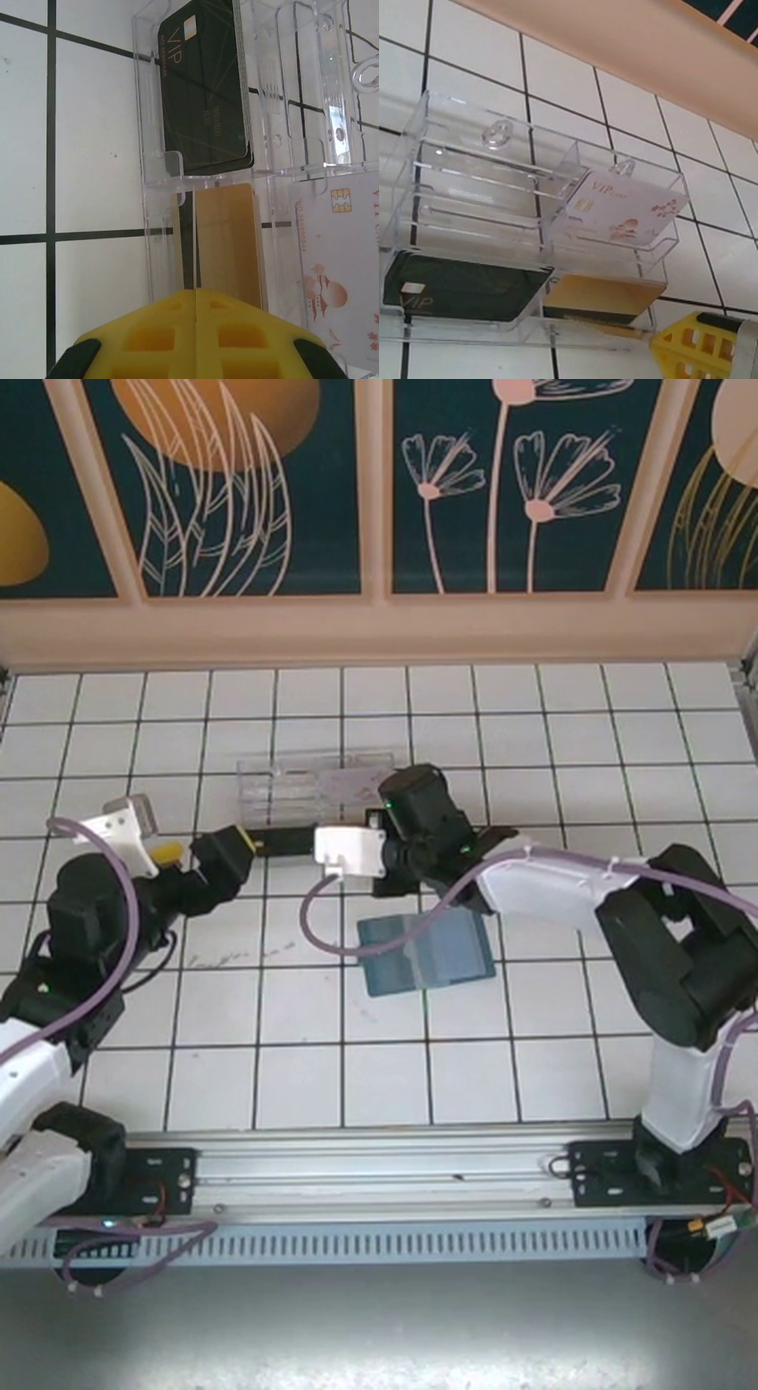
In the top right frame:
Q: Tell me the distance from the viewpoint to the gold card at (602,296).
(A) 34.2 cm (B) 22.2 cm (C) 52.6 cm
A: A
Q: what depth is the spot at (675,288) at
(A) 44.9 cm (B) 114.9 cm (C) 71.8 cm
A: A
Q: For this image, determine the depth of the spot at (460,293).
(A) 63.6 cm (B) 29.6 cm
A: B
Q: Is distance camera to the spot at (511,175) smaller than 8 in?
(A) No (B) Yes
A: A
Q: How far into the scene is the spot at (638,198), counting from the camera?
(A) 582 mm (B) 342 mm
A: B
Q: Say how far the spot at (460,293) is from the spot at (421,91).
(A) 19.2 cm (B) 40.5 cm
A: A
